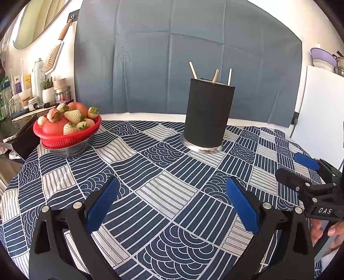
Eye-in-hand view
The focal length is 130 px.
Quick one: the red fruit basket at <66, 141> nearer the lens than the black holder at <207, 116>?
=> Yes
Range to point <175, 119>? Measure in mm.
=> Somewhere near 471 mm.
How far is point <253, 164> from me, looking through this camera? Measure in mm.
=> Approximately 277 mm.
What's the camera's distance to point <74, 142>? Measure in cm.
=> 19.8 cm from the camera.
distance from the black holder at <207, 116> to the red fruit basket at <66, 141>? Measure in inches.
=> About 11.2 in.
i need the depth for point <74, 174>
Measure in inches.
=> Roughly 7.6 in.
